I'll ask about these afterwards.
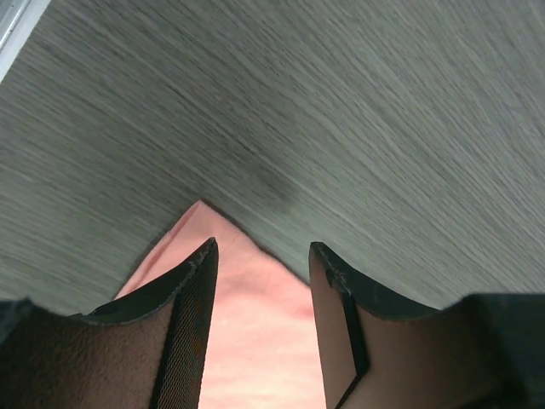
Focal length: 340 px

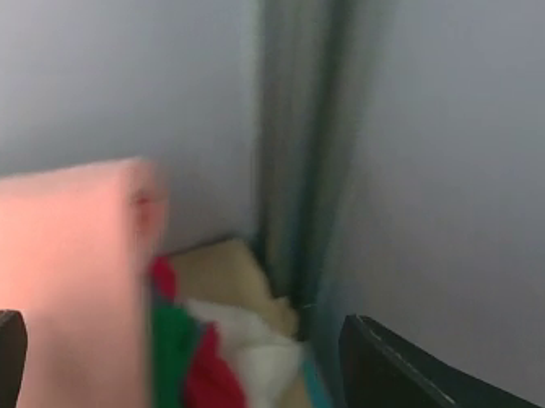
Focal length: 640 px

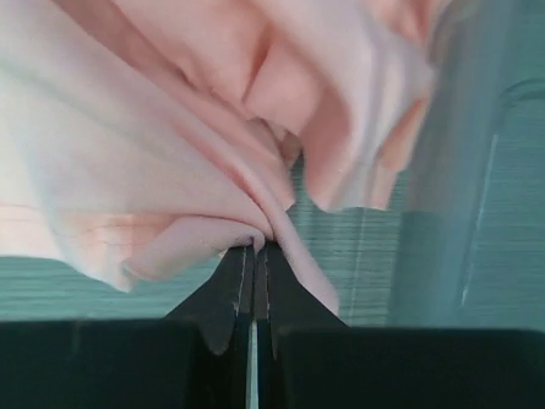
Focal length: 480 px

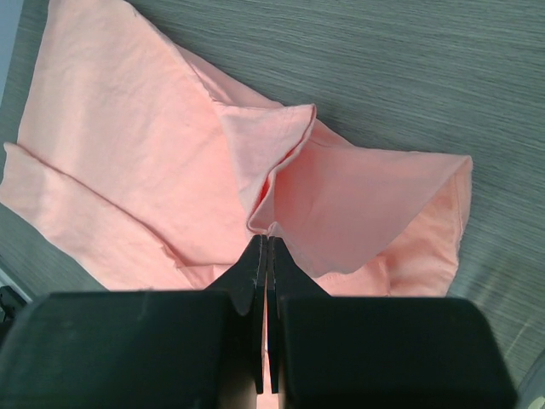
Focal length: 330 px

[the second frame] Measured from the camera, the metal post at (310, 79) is 21.8 centimeters away.
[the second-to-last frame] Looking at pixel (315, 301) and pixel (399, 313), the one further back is pixel (399, 313).
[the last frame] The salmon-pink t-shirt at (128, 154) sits 41.8 centimeters from the camera.
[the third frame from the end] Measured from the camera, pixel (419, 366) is 11.3 centimeters away.
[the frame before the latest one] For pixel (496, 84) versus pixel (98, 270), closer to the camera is pixel (98, 270).
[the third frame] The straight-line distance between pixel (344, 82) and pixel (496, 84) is 9.8 centimeters.
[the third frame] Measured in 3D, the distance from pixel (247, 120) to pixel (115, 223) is 5.9 centimeters.
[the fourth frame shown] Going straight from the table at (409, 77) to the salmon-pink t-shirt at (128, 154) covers 33.1 centimeters.
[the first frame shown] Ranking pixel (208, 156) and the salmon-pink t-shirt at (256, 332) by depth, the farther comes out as the salmon-pink t-shirt at (256, 332).
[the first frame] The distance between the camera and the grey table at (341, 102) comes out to 15.5 centimeters.
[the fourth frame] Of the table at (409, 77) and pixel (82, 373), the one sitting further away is the table at (409, 77).
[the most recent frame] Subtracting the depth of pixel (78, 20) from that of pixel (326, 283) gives -17.5 centimeters.
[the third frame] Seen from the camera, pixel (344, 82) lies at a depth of 15.9 centimeters.
